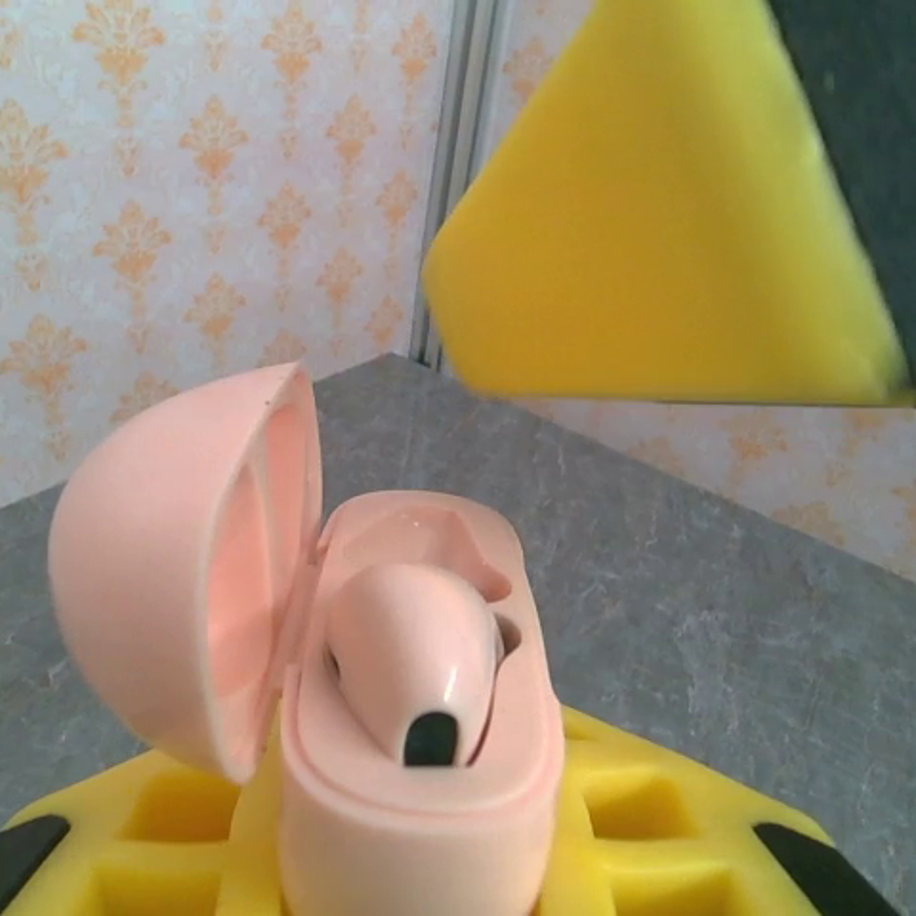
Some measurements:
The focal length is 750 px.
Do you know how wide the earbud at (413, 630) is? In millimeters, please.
Best guess: 13mm.

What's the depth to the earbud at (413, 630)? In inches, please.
It's about 2.1in away.

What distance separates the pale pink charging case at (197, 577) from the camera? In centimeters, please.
It's 5.4cm away.

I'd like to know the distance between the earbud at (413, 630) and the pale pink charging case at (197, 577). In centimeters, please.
It comes to 1.6cm.

